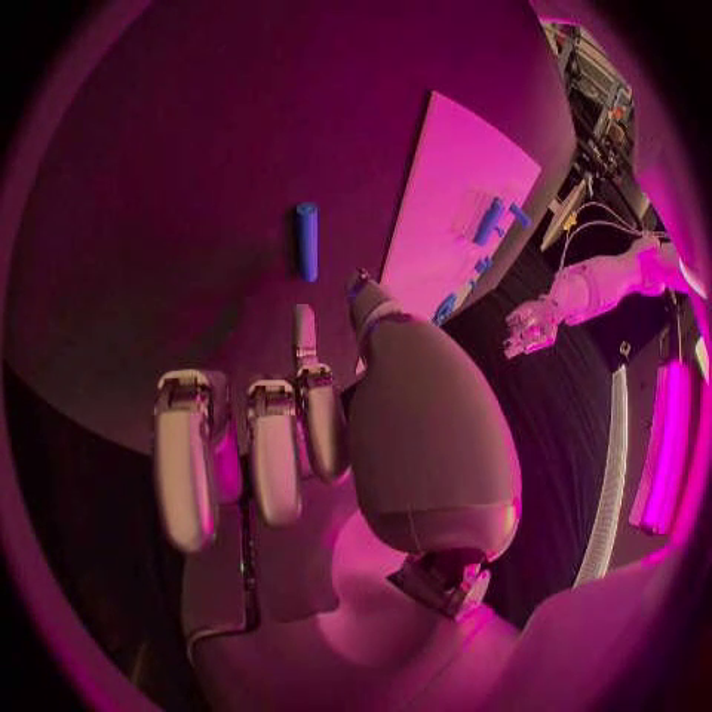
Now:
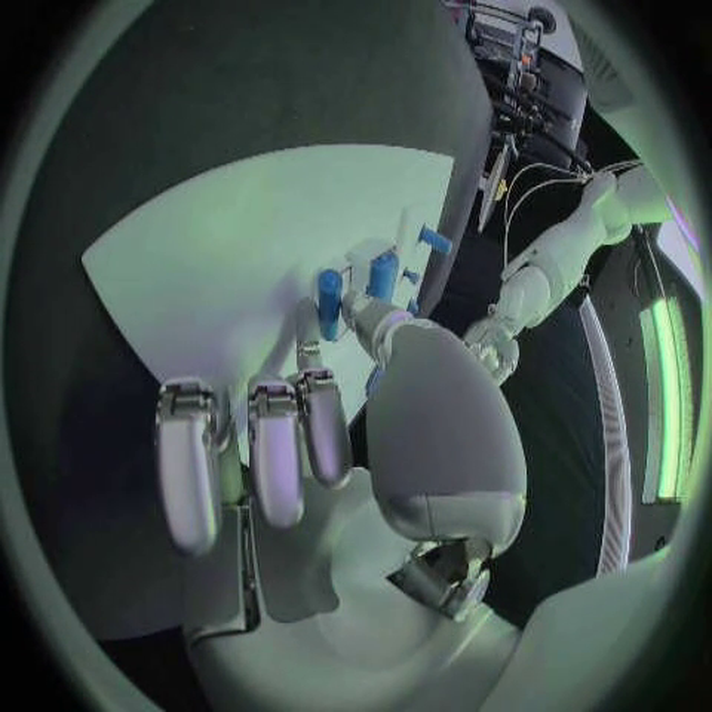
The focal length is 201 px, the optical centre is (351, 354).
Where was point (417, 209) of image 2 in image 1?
[512, 189]
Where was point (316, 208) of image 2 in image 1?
[482, 153]
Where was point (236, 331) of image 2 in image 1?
[439, 182]
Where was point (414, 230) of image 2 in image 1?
[507, 202]
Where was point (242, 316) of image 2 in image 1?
[444, 177]
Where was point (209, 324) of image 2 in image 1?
[436, 167]
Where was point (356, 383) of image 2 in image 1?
[437, 295]
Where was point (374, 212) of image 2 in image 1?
[496, 174]
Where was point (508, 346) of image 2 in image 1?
[549, 324]
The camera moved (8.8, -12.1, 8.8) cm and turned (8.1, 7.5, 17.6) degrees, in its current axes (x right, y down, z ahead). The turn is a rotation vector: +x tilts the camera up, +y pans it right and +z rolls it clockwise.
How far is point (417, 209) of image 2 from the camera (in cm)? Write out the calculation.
Same point in image 1: (512, 189)
Lens distortion: too large to triangulate
Depth by eye ≈ 21.2 cm
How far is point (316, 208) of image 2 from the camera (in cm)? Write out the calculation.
Same point in image 1: (482, 153)
Lens distortion: too large to triangulate
Depth by eye ≈ 10.8 cm
